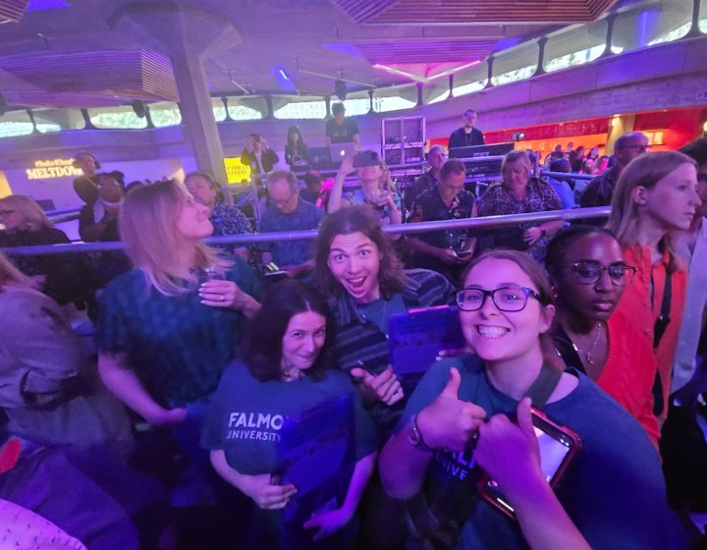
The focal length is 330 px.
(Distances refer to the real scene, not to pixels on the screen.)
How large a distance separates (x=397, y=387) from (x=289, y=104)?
736 inches

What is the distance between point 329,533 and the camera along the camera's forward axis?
116cm

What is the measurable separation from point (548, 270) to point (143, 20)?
25.7 feet

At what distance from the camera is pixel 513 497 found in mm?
703

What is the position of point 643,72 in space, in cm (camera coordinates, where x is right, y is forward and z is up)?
(712, 802, 498)

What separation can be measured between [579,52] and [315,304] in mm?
13127

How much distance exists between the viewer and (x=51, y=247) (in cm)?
204

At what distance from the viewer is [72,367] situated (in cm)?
127

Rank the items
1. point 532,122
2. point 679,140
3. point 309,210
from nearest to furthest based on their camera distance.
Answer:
point 309,210, point 679,140, point 532,122

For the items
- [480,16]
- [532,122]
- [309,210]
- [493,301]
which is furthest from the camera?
[532,122]

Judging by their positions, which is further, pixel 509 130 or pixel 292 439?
pixel 509 130

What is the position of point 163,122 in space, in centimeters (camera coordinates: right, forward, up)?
(-967, 1664, 777)

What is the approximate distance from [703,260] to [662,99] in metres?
9.69

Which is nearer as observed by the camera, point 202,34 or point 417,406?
point 417,406

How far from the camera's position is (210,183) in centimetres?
306

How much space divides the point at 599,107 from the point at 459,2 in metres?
6.82

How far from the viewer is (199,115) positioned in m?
7.29

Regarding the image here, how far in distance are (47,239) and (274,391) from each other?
106 inches

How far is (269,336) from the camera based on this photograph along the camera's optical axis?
48.7 inches

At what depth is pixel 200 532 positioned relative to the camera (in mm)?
1308

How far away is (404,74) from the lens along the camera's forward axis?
1280cm

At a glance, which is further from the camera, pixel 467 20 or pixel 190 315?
pixel 467 20

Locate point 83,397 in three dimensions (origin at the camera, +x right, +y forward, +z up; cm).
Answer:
(-111, 135, -50)
